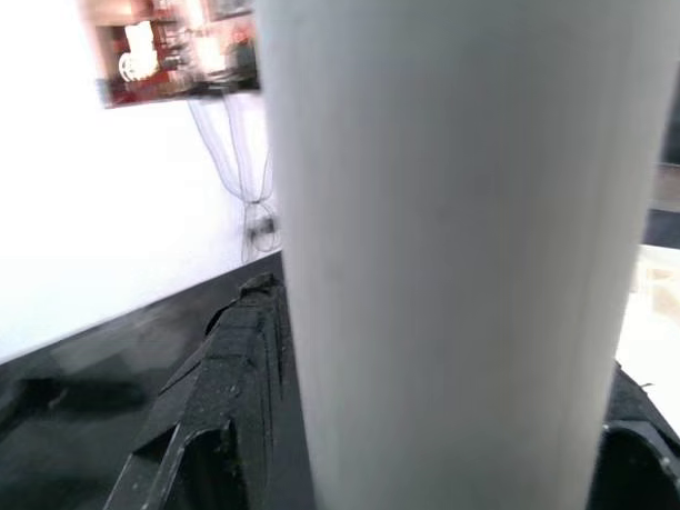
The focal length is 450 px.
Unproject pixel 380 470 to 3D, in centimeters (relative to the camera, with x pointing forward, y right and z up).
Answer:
(5.9, 0.5, -2.8)

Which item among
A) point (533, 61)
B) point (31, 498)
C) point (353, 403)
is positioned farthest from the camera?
point (31, 498)

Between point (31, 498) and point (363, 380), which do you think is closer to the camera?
point (363, 380)

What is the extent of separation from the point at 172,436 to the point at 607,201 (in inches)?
2.37

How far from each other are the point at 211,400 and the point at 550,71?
57 mm

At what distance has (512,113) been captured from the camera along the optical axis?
3.7 centimetres

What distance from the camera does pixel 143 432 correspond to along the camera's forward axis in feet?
0.210

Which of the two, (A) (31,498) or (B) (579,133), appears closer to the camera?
(B) (579,133)

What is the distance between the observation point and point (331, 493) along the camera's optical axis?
0.065 meters

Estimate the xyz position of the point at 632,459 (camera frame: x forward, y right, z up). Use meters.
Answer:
(0.062, 0.040, -0.028)

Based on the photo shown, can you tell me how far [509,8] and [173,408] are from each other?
6.4 cm

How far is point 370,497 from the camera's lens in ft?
0.201

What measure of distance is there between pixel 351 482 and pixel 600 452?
3.5 centimetres

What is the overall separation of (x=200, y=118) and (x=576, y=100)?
90.4 centimetres

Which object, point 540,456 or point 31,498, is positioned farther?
point 31,498

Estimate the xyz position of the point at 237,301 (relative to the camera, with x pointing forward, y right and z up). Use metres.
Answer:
(0.090, -0.021, -0.009)

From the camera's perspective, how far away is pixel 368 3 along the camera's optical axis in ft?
0.123

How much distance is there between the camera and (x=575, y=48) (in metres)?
0.036

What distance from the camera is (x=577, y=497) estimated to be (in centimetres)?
6.3

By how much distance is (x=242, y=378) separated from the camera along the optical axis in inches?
2.67

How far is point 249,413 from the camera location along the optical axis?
0.068 meters

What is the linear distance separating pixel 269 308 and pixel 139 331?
46.0cm

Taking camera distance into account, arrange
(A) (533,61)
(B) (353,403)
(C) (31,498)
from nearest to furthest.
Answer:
(A) (533,61) < (B) (353,403) < (C) (31,498)
